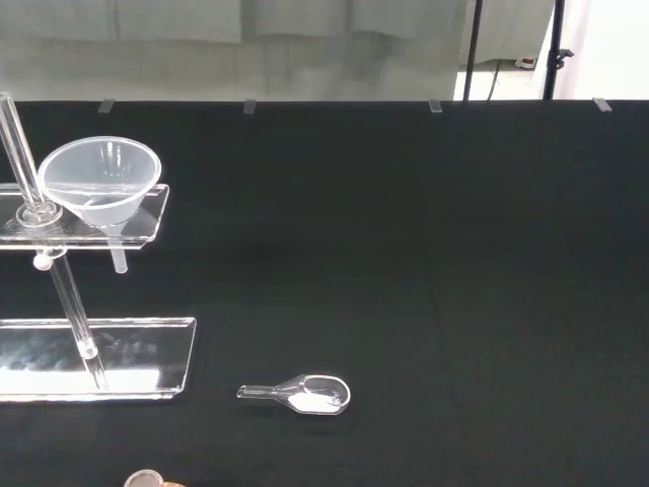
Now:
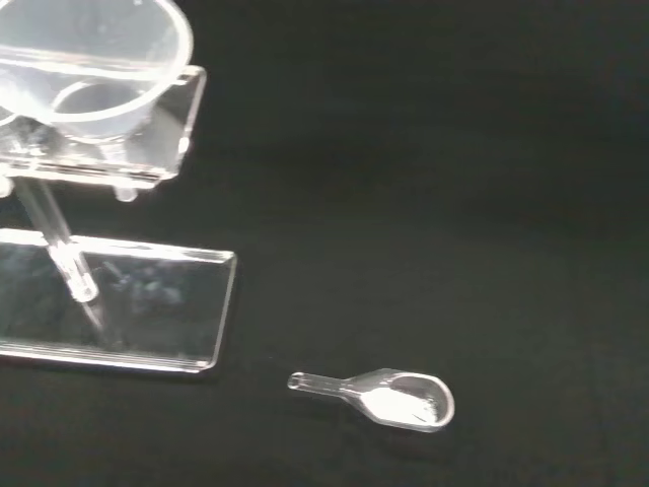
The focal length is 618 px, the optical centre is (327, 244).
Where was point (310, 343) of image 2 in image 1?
[252, 370]
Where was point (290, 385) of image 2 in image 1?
[237, 395]
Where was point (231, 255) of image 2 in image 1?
[193, 319]
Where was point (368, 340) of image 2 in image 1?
[292, 364]
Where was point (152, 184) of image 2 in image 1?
[138, 247]
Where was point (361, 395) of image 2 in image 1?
[287, 395]
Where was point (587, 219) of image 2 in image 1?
[443, 274]
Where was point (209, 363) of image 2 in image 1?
[179, 389]
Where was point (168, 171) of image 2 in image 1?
[149, 239]
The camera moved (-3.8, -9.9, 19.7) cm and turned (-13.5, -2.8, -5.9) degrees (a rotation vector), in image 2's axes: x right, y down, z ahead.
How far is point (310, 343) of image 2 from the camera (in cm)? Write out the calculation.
Same point in image 1: (252, 370)
Lens distortion: small
Without the rotation = (252, 370) rotated by (13.5, 2.8, 5.9) degrees = (279, 216)
Disparity in y = 216 - 343 = -127 px
Pixels from centre = 216 - 244 = -28 px
Depth = (focal length * move down - pixels from centre * move ahead) / disparity = (618 * (-9.9) - (-28) * 19.7) / (-127) = (-6118.2 - (-551.6)) / (-127) = -5566.6 / (-127) = 43.8 cm
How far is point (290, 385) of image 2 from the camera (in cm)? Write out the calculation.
Same point in image 1: (237, 395)
Lens distortion: small
Without the rotation = (237, 395) rotated by (13.5, 2.8, 5.9) degrees = (263, 238)
Disparity in y = 238 - 385 = -147 px
Pixels from centre = 238 - 244 = -6 px
Depth = (focal length * move down - pixels from centre * move ahead) / disparity = (618 * (-9.9) - (-6) * 19.7) / (-147) = (-6118.2 - (-118.2)) / (-147) = -6000 / (-147) = 40.8 cm
